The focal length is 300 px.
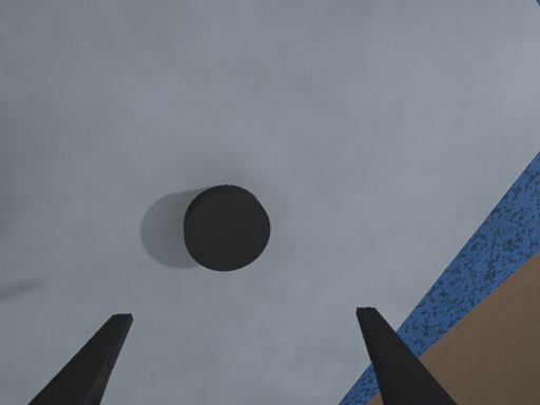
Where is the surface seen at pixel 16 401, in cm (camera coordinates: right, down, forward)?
(-17.2, 13.5, 20.6)

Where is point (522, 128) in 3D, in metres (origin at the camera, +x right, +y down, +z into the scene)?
(0.203, -0.060, 0.244)

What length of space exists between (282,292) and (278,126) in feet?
0.414

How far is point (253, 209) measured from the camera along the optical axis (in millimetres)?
187

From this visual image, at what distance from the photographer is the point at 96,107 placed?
16.1 centimetres

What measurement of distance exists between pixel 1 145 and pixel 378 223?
24.0 centimetres

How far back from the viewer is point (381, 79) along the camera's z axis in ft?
0.650

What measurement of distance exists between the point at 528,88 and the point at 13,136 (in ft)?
1.122

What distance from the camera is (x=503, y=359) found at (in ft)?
5.589

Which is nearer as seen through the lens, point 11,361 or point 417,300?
point 11,361

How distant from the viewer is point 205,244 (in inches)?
7.33

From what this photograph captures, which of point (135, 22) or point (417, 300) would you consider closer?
point (135, 22)

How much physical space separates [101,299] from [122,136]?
107 mm

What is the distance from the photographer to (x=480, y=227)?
0.889ft

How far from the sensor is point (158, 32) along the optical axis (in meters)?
0.157

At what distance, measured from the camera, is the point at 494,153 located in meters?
0.245

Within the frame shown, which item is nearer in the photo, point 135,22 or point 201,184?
point 135,22
